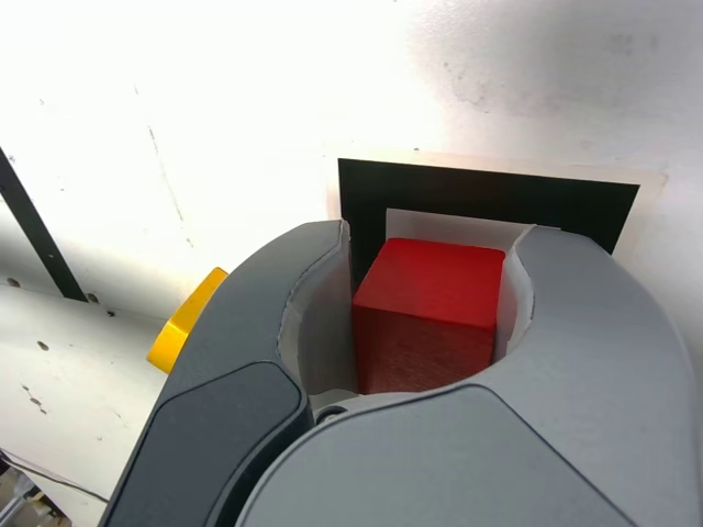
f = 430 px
**What depth would a depth sensor at the camera report for the spot at pixel (180, 388)?**
7.2 centimeters

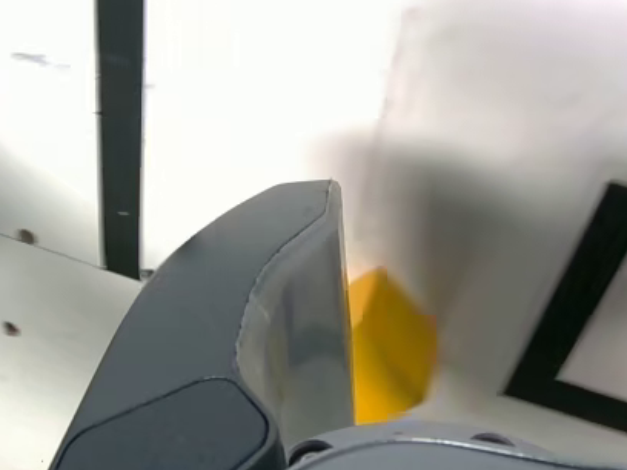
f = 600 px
**What depth would a depth sensor at the camera report for the yellow cube at (389, 349)?**
22.9 centimeters

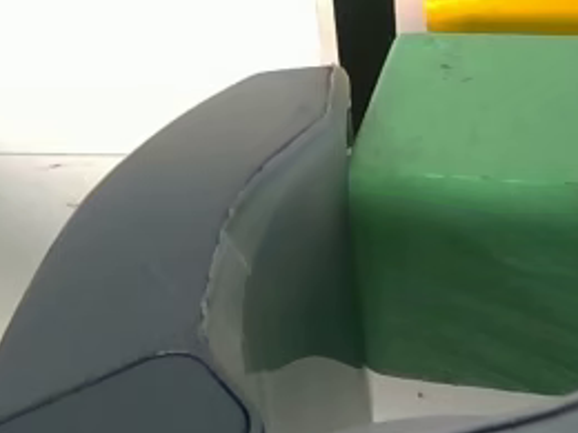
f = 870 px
**What depth would a depth sensor at the camera report for the spot at pixel (41, 394)?**
7.6 centimeters

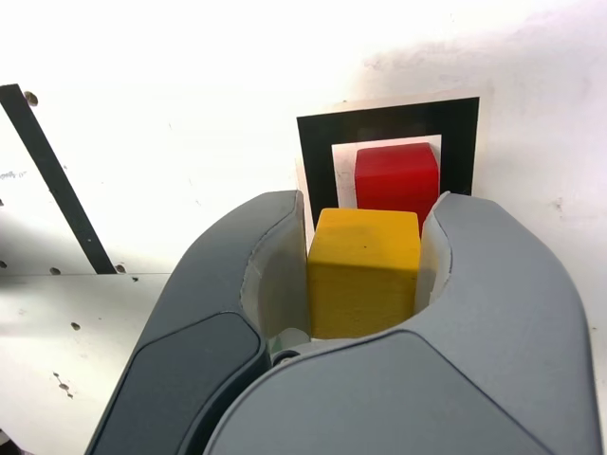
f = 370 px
**What depth would a depth sensor at the camera report for the spot at pixel (367, 291)?**
11.9 centimeters

